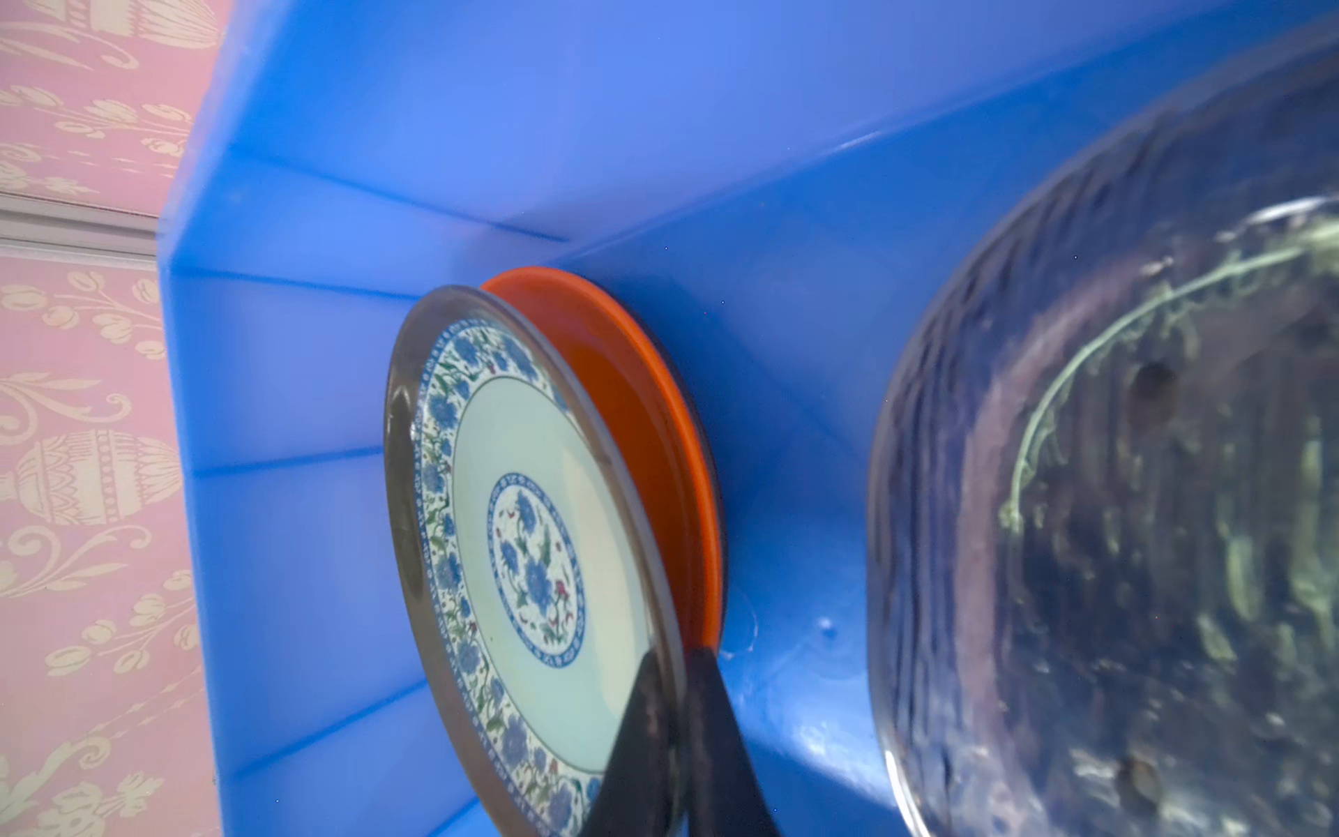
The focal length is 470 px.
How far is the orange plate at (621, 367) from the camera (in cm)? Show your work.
Actual size ≈ 9.2 cm
Edge pixels: (542, 268), (723, 587)
Size in pixels = √((723 - 542)² + (587 - 268)²) = 367 px
Distance from the camera = focal length × actual size / size in pixels = 470 × 9.2 / 367 = 11.8 cm
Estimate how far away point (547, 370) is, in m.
0.096
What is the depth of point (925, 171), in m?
0.097
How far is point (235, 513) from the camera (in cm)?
16.0
